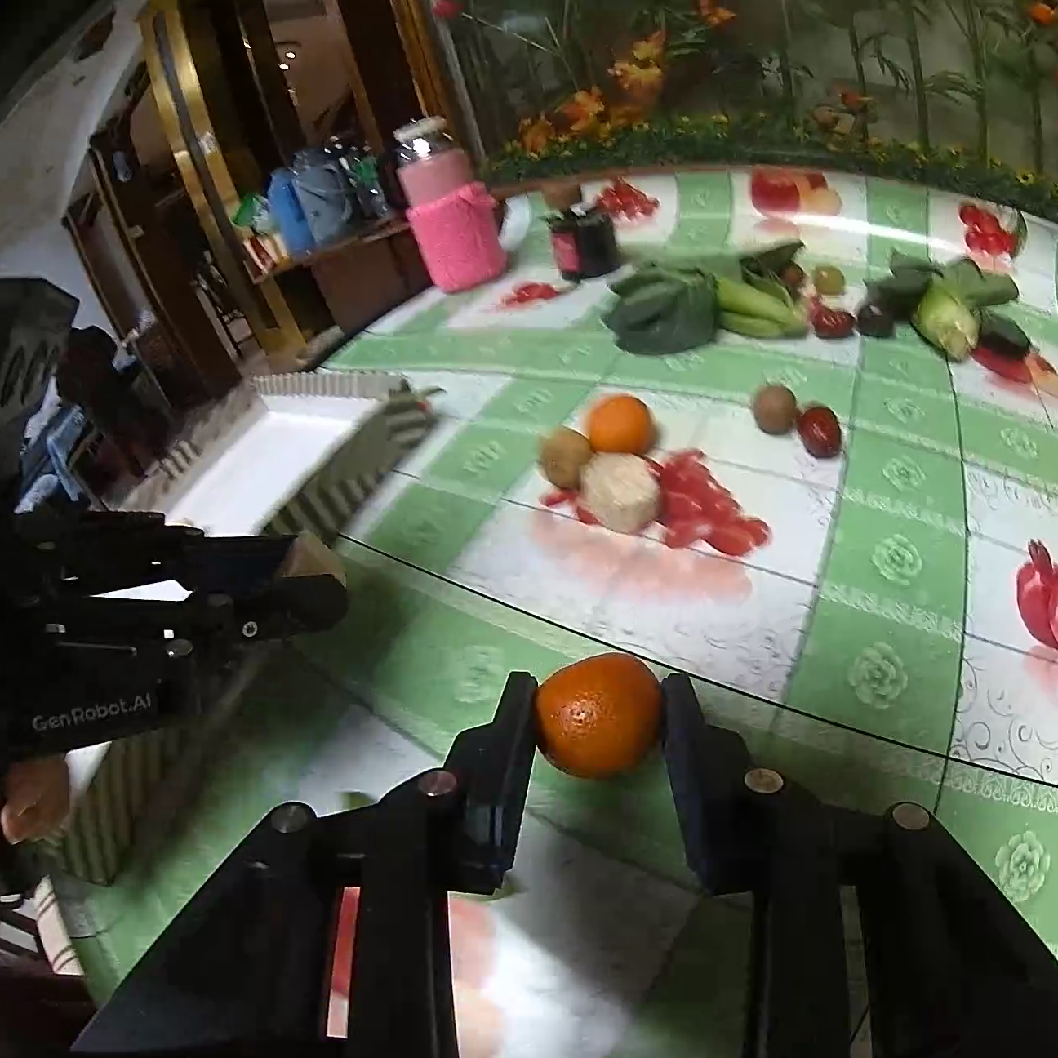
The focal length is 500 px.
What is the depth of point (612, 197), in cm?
44.9
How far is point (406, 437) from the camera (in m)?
0.254
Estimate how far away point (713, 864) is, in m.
0.062
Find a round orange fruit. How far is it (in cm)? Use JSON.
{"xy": [620, 425], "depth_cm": 20.6}
